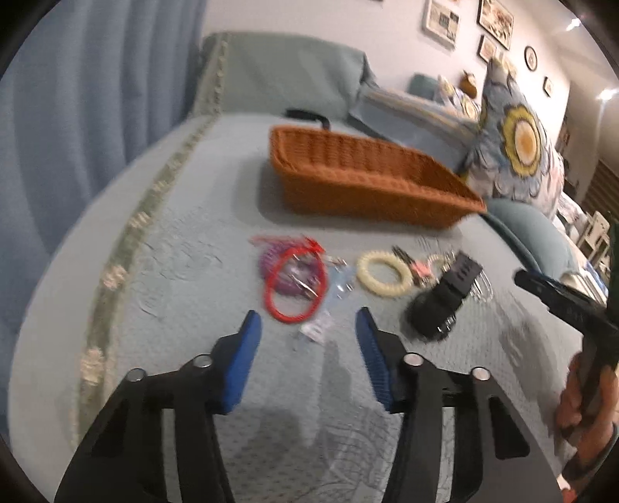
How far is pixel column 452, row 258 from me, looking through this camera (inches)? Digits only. 10.2
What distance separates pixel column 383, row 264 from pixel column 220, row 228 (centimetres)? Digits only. 16.6
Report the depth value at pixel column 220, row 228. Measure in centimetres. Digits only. 22.7
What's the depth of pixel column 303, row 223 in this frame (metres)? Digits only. 0.254
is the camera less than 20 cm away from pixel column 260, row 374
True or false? True
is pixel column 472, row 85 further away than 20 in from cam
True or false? True
